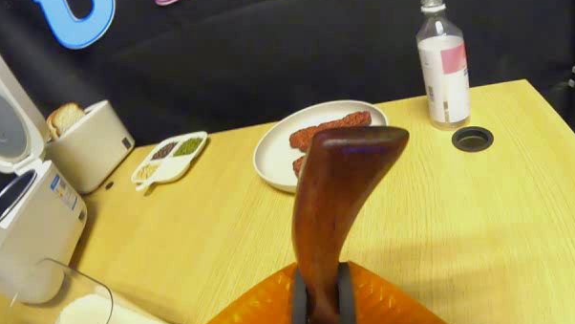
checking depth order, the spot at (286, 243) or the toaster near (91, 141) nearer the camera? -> the spot at (286, 243)
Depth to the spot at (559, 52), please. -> 41.3 centimetres
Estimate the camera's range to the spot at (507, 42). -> 44.3 centimetres
